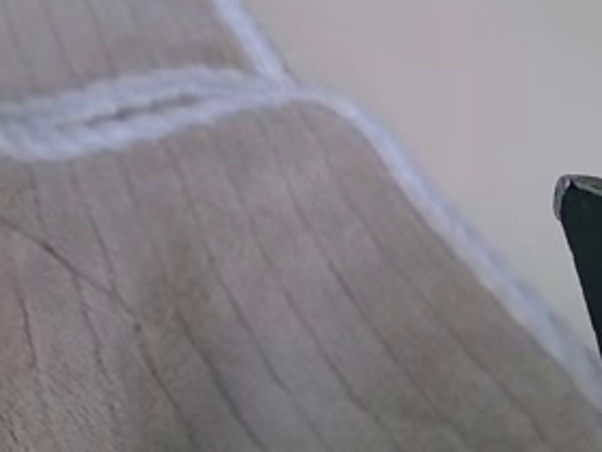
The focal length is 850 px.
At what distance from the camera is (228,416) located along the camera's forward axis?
0.605ft

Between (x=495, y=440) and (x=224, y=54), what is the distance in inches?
5.56

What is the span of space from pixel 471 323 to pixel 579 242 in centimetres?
10.9

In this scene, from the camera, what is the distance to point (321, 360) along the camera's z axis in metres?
0.197

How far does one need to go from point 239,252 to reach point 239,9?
4.28 inches

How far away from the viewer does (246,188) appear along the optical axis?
0.228m

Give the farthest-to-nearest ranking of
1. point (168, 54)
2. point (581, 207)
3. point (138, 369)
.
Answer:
point (168, 54) > point (138, 369) > point (581, 207)

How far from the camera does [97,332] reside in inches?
7.54

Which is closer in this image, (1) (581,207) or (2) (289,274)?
(1) (581,207)

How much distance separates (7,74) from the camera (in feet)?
0.797

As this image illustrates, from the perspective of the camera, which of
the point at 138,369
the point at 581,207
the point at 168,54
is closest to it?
the point at 581,207

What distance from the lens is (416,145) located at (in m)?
0.253

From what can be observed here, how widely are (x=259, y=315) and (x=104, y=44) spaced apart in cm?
10.9

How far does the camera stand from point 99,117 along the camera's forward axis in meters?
0.236

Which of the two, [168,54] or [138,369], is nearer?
[138,369]

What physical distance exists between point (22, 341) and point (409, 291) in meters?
0.093

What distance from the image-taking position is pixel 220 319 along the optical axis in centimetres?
20.0

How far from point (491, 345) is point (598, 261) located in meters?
0.111

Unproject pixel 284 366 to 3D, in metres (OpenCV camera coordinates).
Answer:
(-0.004, 0.031, 0.194)

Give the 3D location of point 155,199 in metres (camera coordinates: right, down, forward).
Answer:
(-0.038, -0.007, 0.220)

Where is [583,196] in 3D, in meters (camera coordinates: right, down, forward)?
(0.032, -0.003, 0.102)

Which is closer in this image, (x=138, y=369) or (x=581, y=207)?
(x=581, y=207)

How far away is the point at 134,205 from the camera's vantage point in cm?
21.7
